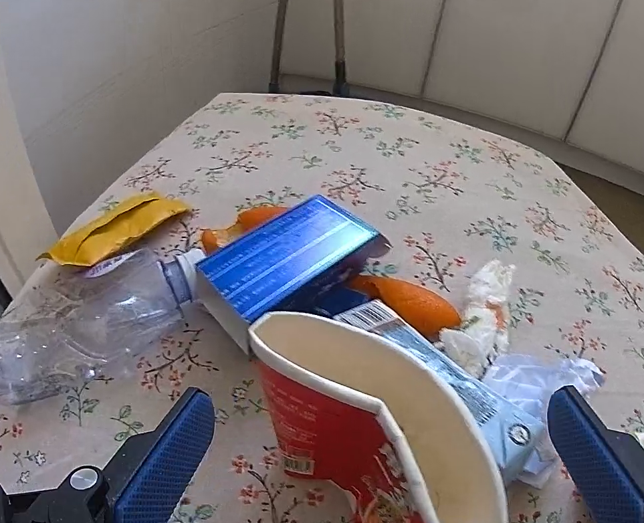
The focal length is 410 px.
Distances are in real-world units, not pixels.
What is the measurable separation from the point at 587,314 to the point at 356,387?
0.25 metres

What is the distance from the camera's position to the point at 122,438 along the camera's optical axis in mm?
212

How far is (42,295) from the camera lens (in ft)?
0.90

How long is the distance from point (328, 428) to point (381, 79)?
989 millimetres

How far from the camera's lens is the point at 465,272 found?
320 millimetres

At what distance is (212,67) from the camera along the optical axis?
727mm

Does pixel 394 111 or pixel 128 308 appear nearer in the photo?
pixel 128 308

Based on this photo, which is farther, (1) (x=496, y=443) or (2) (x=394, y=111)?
(2) (x=394, y=111)

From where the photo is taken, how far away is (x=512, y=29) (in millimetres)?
782

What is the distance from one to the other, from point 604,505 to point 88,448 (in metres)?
0.26

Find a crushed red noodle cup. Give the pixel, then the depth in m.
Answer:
[377, 444], 0.151 m

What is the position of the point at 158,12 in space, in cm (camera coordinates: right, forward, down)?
(-26.9, 52.3, -38.5)

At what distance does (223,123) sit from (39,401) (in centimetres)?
35.9

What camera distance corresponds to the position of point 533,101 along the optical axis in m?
0.89

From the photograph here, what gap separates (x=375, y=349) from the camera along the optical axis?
6.32 inches

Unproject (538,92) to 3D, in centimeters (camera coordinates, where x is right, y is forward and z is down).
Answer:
(52.5, 86.8, -43.4)

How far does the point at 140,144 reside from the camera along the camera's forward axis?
605 mm

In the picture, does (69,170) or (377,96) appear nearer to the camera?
(69,170)
